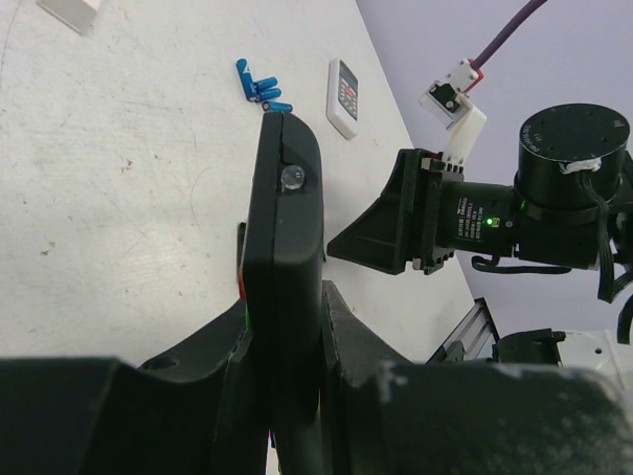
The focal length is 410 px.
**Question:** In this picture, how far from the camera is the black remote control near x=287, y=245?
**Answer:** ~71mm

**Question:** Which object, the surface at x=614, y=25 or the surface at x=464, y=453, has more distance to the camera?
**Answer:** the surface at x=614, y=25

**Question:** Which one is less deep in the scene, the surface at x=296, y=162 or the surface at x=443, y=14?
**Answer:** the surface at x=296, y=162

